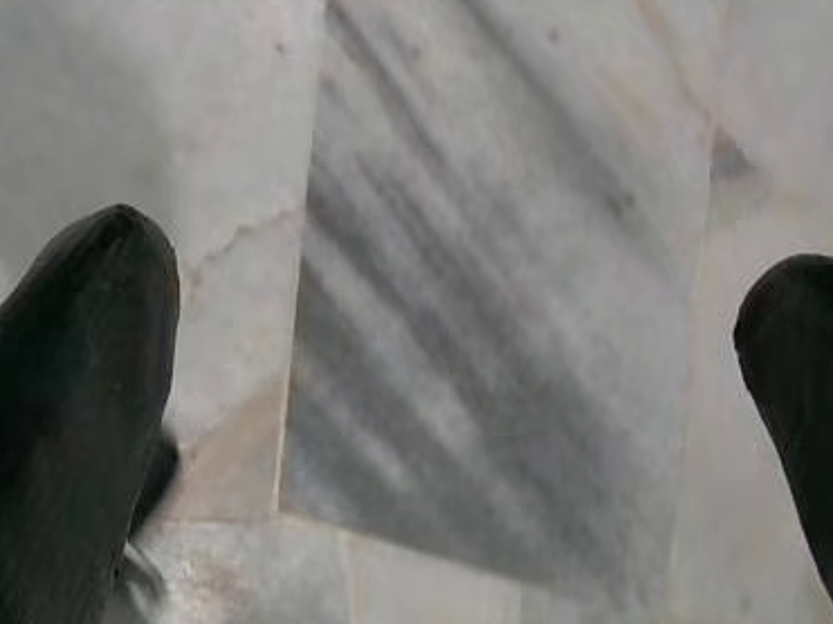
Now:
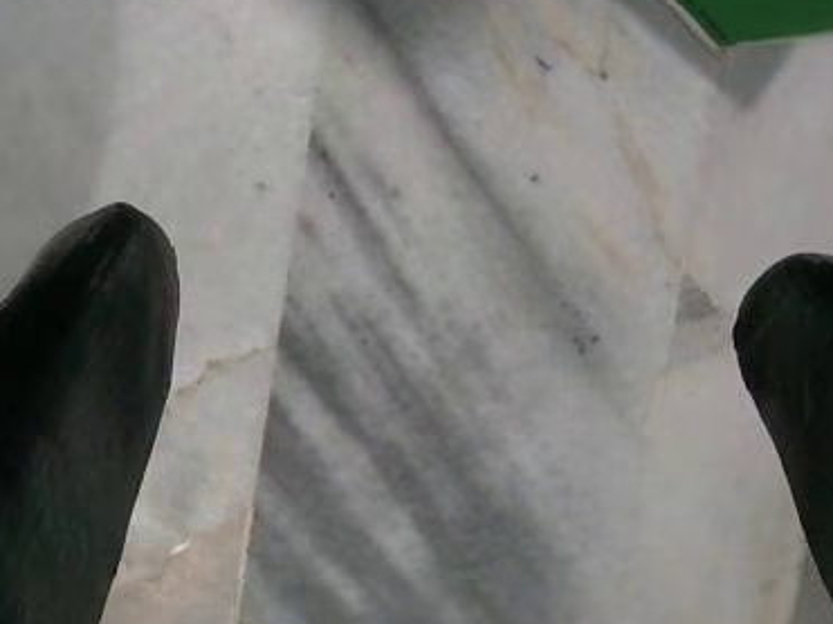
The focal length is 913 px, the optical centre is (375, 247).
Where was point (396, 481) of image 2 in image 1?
[436, 350]
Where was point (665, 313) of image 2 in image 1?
[700, 171]
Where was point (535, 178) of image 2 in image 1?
[554, 36]
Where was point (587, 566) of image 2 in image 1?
[642, 441]
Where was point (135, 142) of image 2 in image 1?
[155, 7]
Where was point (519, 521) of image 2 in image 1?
[567, 393]
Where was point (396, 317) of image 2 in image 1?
[424, 179]
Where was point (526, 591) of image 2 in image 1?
[580, 468]
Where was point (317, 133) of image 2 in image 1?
out of view
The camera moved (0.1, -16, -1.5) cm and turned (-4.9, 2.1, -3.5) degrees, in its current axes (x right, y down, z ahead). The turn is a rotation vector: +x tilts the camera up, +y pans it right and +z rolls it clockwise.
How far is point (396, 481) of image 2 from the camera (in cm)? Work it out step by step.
In image 1: (436, 350)
Lens distortion: small
Without the rotation = (436, 350) rotated by (4.9, -2.1, 3.5) degrees = (398, 274)
Disparity in y = 274 - 481 = -207 px
Pixels from centre = 274 - 247 = 27 px
Depth = (focal length * move down - pixels from centre * move ahead) / disparity = (913 * (-16) - 27 * (-1.5)) / (-207) = (-14608 - (-40.5)) / (-207) = -14567.5 / (-207) = 70.4 cm
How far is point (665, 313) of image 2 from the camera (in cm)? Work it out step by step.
In image 1: (700, 171)
Lens distortion: small
Without the rotation = (700, 171) rotated by (4.9, -2.1, 3.5) degrees = (672, 112)
Disparity in y = 112 - 313 = -201 px
Pixels from centre = 112 - 247 = -135 px
Depth = (focal length * move down - pixels from centre * move ahead) / disparity = (913 * (-16) - (-135) * (-1.5)) / (-201) = (-14608 - 202.5) / (-201) = -14810.5 / (-201) = 73.7 cm
